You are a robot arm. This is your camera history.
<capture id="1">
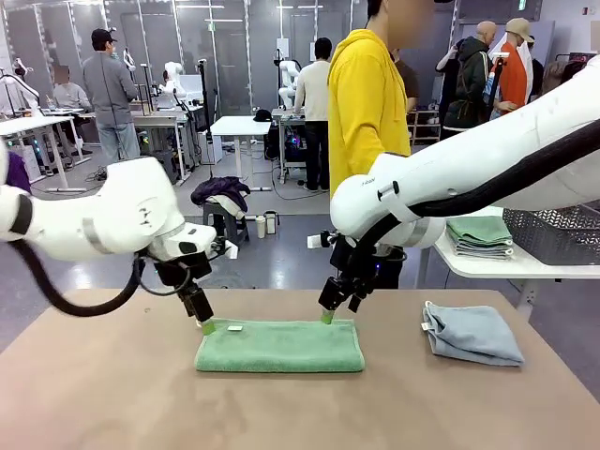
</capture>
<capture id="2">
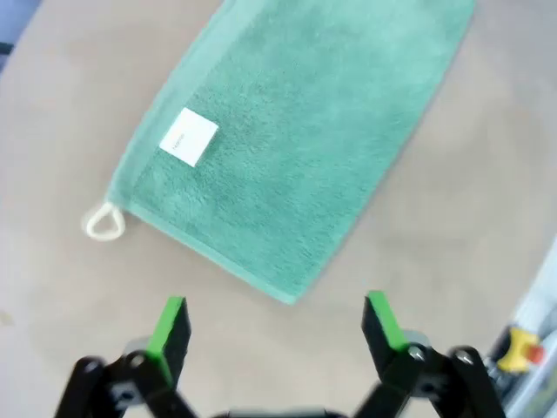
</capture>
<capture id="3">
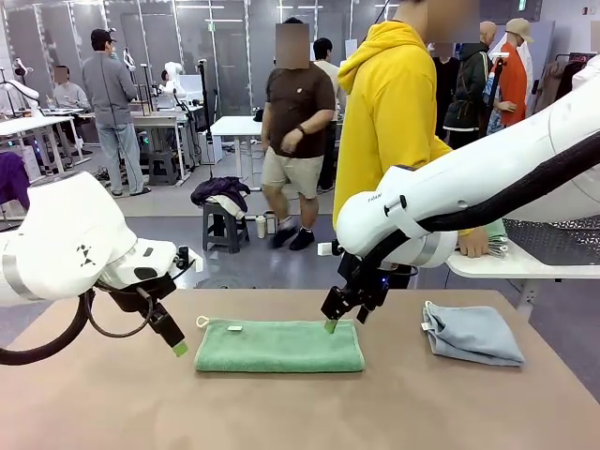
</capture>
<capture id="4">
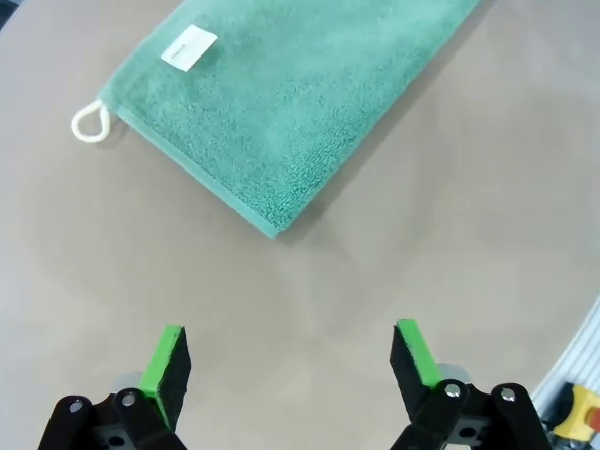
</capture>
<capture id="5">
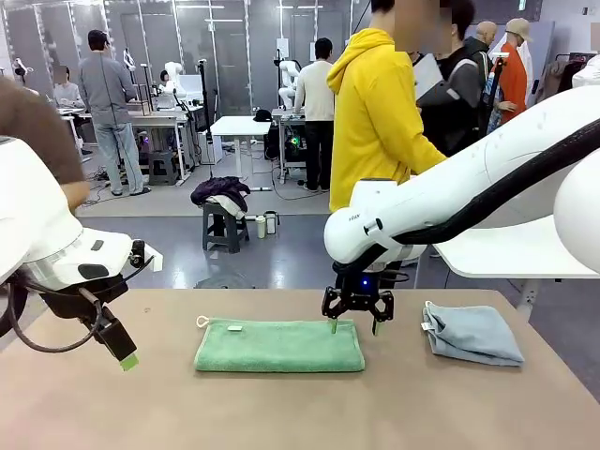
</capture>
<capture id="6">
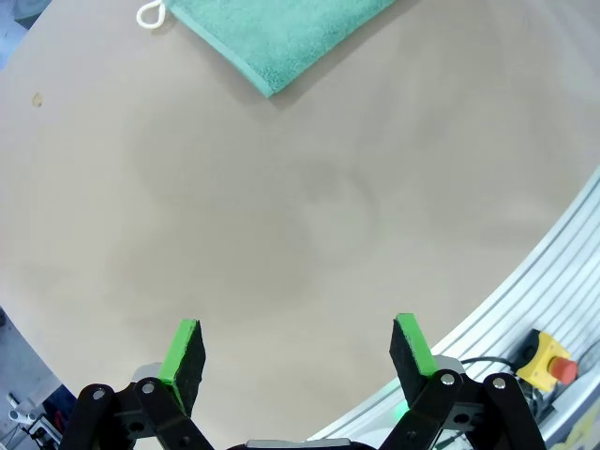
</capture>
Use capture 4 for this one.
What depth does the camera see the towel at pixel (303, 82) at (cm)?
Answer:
23.1
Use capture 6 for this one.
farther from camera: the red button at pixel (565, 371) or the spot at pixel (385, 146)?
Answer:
red button at pixel (565, 371)
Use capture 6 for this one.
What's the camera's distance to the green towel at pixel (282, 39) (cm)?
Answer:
27.1
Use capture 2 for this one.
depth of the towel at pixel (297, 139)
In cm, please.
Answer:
22.0
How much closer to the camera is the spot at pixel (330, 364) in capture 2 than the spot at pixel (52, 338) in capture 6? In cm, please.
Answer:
6.6
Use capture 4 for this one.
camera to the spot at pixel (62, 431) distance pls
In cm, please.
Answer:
7.1
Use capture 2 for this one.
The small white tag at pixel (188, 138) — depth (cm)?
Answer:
21.0
